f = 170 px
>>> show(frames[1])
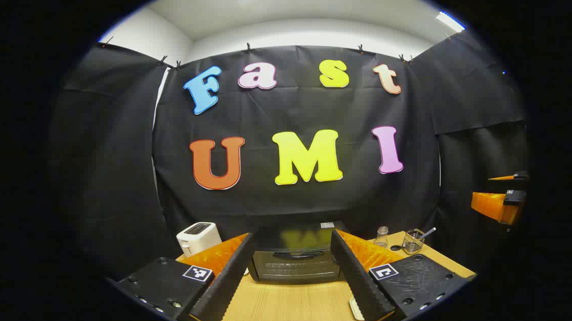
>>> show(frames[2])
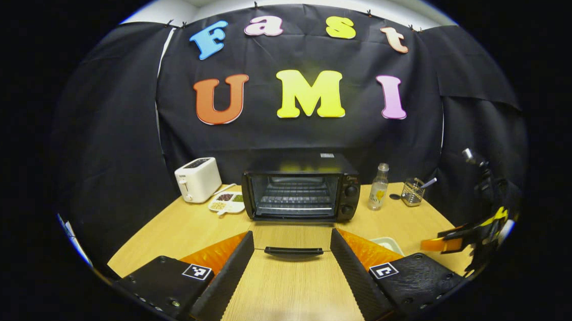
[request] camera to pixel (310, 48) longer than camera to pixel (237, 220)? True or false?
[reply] true
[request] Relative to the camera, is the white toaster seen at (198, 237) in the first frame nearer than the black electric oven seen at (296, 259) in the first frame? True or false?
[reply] false
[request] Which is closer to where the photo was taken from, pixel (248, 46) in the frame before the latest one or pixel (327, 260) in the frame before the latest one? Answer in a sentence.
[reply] Between pixel (248, 46) in the frame before the latest one and pixel (327, 260) in the frame before the latest one, the one more in the foreground is pixel (327, 260) in the frame before the latest one.
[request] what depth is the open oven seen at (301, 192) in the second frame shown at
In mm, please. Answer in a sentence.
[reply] The open oven seen at (301, 192) in the second frame shown sits 578 millimeters from the camera.
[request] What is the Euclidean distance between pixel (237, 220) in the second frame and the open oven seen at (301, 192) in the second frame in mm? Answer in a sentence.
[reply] Between pixel (237, 220) in the second frame and the open oven seen at (301, 192) in the second frame, the distance is 253 millimeters.
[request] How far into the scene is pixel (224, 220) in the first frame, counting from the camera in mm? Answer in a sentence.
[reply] Seen from the camera, pixel (224, 220) in the first frame lies at a depth of 691 millimeters.
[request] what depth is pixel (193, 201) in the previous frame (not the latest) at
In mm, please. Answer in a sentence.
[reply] The distance between the lens and pixel (193, 201) in the previous frame (not the latest) is 693 millimeters.
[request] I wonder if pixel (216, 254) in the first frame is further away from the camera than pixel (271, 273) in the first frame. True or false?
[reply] false
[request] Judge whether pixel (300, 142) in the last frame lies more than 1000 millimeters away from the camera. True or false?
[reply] false
